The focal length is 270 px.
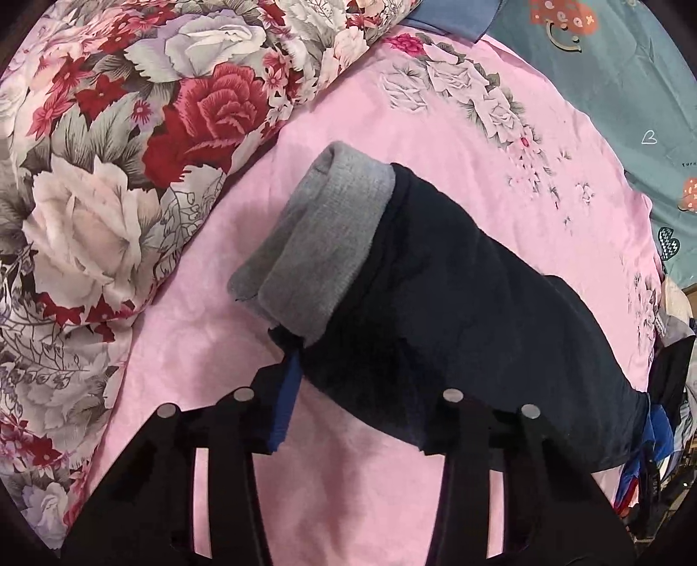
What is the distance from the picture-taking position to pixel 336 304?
0.123 metres

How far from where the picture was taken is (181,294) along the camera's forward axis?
0.452 feet

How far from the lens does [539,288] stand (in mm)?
168

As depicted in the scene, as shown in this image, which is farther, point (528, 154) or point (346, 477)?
point (528, 154)

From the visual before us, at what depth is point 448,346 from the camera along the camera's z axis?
140 mm

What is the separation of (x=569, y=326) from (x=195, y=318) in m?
0.280

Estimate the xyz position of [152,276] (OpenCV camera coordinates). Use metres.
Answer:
(-0.100, -0.001, 0.112)

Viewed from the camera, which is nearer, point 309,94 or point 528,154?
point 309,94

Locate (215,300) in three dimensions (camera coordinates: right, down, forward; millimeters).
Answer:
(-77, 13, 144)

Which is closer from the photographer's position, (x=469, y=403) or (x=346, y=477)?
(x=469, y=403)

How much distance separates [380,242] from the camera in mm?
129

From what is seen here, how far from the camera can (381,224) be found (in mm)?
128

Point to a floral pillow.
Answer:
(109, 174)

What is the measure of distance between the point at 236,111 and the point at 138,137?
5.6 cm

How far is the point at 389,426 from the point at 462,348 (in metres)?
0.062

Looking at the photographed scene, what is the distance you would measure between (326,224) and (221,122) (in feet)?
0.253

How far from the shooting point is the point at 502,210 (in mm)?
220

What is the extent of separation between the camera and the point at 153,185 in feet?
0.297
